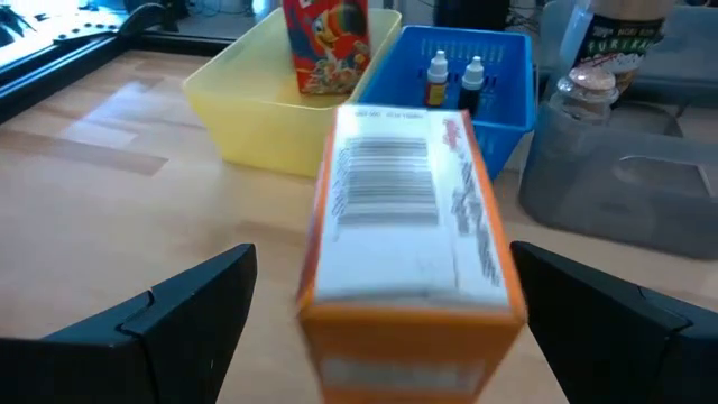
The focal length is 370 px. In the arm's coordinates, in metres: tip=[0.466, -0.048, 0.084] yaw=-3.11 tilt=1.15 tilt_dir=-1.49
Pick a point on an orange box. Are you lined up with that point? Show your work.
Orange box: pixel (412, 314)
Spot straight below the gripper: (393, 262)
Gap right in the image: about 0.002 m
Gap up in the image: about -0.033 m
Image right, in the arm's axes = (cos(yaw), sin(yaw)) = (cos(-3.11), sin(-3.11)) = (-1.000, -0.032)
Image up, in the arm's axes = (-sin(yaw), cos(yaw)) = (0.032, -1.000)
Move = gap right * image right + gap up * image up = 0.002 * (-1.000, -0.032) + (-0.033) * (0.032, -1.000) = (-0.003, 0.033) m
Target = tip + move = (0.466, -0.048) + (-0.003, 0.033) = (0.463, -0.015) m
Distance to move = sqrt((-0.003)^2 + 0.033^2) = 0.033 m
Lined up (within 0.02 m)? 0.033 >= 0.02, so no
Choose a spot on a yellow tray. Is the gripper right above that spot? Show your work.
Yellow tray: pixel (267, 122)
Spot straight below the gripper: (393, 262)
Gap right in the image: about -0.078 m
Gap up in the image: about 0.150 m
Image right, in the arm's axes = (cos(yaw), sin(yaw)) = (cos(-3.11), sin(-3.11)) = (-1.000, -0.032)
Image up, in the arm's axes = (-sin(yaw), cos(yaw)) = (0.032, -1.000)
Move = gap right * image right + gap up * image up = -0.078 * (-1.000, -0.032) + 0.150 * (0.032, -1.000) = (0.083, -0.148) m
Target = tip + move = (0.466, -0.048) + (0.083, -0.148) = (0.549, -0.196) m
Distance to move = sqrt(0.083^2 + (-0.148)^2) = 0.170 m
Lined up (within 0.02 m)? 0.170 >= 0.02, so no
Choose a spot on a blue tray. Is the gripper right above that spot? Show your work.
Blue tray: pixel (497, 141)
Spot straight below the gripper: (393, 262)
Gap right in the image: about 0.071 m
Gap up in the image: about 0.128 m
Image right, in the arm's axes = (cos(yaw), sin(yaw)) = (cos(-3.11), sin(-3.11)) = (-1.000, -0.032)
Image up, in the arm's axes = (-sin(yaw), cos(yaw)) = (0.032, -1.000)
Move = gap right * image right + gap up * image up = 0.071 * (-1.000, -0.032) + 0.128 * (0.032, -1.000) = (-0.067, -0.130) m
Target = tip + move = (0.466, -0.048) + (-0.067, -0.130) = (0.399, -0.178) m
Distance to move = sqrt((-0.067)^2 + (-0.130)^2) = 0.146 m
Lined up (within 0.02 m)? 0.146 >= 0.02, so no
